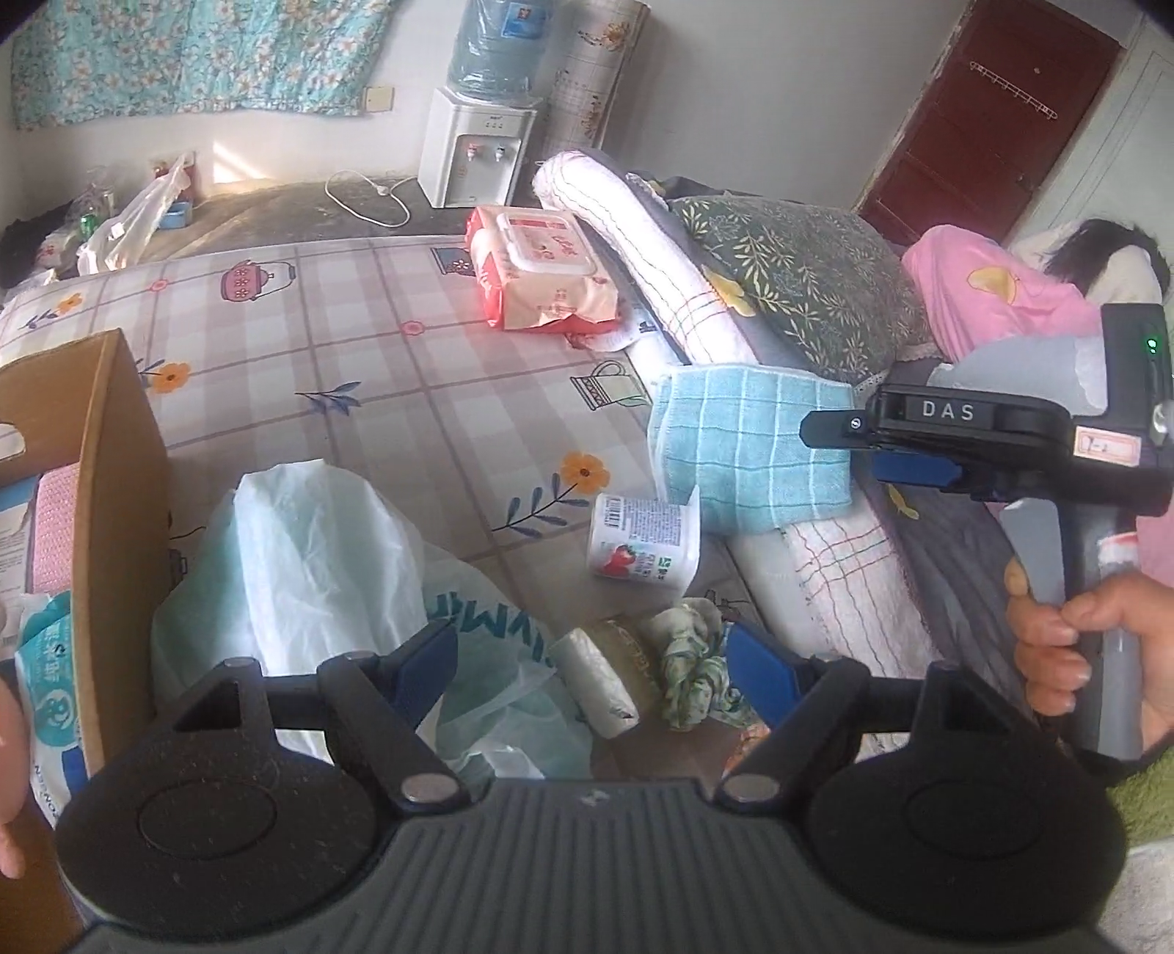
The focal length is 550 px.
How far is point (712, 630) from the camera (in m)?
0.31
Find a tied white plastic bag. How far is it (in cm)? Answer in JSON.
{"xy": [316, 557], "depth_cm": 19.0}
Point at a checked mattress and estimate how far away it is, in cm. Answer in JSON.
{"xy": [330, 330], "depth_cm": 40.8}
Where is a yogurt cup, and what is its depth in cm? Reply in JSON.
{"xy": [646, 539], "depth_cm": 31.7}
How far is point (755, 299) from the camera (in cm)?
45.8
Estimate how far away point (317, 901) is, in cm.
3.8
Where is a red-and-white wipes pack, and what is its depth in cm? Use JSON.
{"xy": [543, 271], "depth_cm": 44.1}
